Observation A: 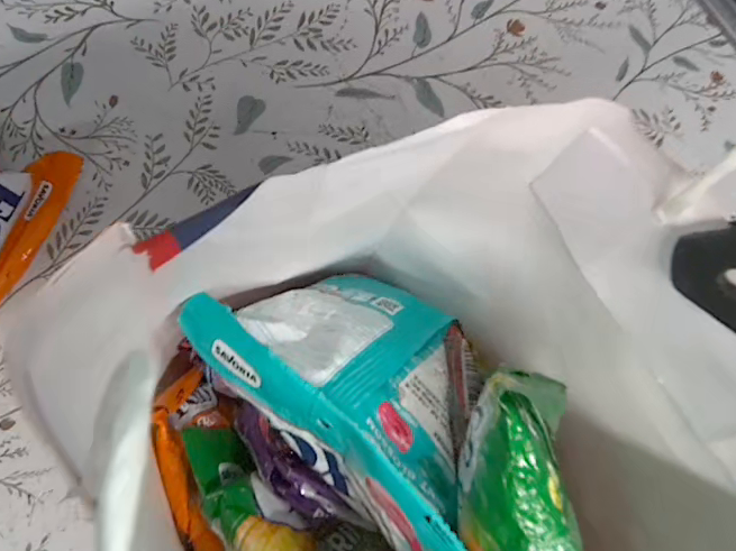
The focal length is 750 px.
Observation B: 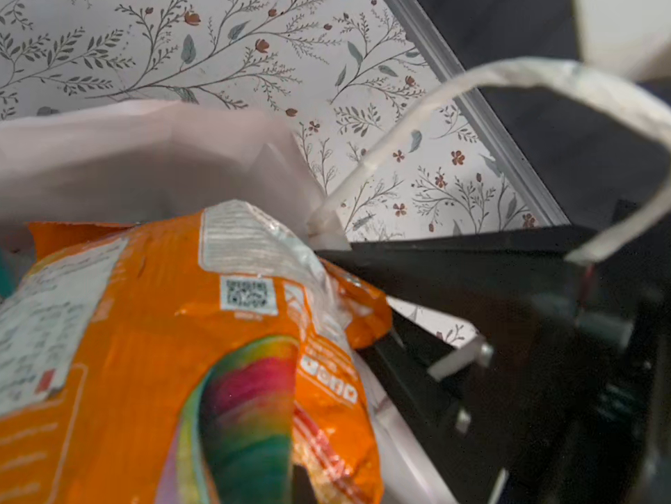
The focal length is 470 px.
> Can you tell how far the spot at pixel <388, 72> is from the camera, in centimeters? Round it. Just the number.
52
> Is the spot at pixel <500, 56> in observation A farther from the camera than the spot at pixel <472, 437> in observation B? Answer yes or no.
yes
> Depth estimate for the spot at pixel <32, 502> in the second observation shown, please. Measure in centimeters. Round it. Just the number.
6
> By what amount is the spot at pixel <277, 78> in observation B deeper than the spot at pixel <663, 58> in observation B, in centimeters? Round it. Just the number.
38
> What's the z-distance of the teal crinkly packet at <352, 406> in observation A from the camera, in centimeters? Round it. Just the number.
26
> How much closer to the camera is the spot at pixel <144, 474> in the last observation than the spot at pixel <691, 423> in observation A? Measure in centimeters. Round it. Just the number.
18
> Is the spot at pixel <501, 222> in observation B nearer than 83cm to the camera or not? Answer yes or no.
yes
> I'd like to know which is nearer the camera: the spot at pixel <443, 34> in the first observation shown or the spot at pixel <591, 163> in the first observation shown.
spot at pixel <591, 163> in the first observation shown
